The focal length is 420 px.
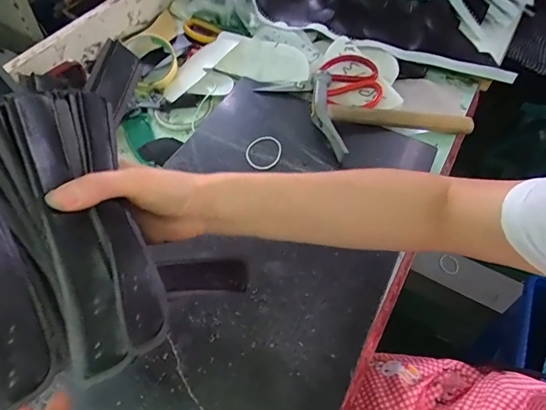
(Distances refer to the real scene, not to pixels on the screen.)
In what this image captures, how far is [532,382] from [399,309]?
2.349ft

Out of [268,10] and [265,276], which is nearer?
[265,276]

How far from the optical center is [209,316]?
1.343 feet

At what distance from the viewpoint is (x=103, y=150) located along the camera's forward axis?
11.66 inches

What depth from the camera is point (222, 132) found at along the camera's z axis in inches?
21.77

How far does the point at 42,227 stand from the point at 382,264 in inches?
12.80

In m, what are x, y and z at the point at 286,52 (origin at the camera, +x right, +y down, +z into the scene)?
(0.021, -0.234, 0.641)

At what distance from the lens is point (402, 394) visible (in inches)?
17.73

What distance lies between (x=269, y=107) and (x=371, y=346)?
0.340m

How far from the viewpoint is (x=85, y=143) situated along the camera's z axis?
0.927 feet

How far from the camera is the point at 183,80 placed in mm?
650

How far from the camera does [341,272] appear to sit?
0.444 m

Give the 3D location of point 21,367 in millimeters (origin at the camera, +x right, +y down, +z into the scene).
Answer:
(-153, 98, 253)

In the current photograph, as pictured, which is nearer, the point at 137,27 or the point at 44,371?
the point at 44,371

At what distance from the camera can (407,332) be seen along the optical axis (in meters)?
1.165

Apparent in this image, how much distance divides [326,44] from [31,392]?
59.1 cm

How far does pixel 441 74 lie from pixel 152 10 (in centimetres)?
48.2

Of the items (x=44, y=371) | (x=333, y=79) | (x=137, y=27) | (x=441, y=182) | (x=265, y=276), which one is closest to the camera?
(x=44, y=371)

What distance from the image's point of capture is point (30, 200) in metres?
0.259

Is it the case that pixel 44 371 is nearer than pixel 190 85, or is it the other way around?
pixel 44 371

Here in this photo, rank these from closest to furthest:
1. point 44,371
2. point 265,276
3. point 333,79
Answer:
point 44,371 → point 265,276 → point 333,79

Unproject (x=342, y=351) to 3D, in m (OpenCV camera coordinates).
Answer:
(0.066, 0.138, 0.394)

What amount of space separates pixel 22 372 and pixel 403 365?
403mm
